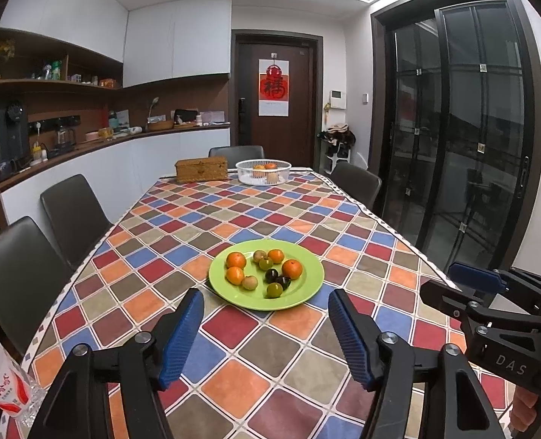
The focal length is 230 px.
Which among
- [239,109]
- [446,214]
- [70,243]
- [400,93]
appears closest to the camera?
[70,243]

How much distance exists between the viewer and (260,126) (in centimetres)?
243.8

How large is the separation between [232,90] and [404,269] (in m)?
2.232

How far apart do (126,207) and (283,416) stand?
186.4 centimetres

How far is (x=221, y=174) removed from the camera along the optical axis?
1.094 m

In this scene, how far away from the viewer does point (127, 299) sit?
36.2 centimetres

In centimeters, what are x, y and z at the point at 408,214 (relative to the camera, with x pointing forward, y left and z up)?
(169.1, -114.3, 5.3)

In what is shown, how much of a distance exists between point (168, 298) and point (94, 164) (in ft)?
4.268

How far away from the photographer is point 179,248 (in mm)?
535

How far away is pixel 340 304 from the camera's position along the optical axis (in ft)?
0.344

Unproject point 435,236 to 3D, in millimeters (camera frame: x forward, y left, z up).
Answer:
(1341, -1168, -104)

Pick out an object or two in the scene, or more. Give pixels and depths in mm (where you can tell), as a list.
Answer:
- wicker box (201, 169): 1063 mm
- water bottle (0, 380)
- green plate (307, 286): 402 mm
- white basket (263, 172): 988 mm

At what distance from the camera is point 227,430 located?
0.177 m

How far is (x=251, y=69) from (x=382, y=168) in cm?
170.9

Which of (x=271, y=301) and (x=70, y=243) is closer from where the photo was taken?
(x=271, y=301)

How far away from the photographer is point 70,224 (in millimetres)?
788

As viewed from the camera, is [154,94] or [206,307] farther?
[154,94]

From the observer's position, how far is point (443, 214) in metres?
1.245
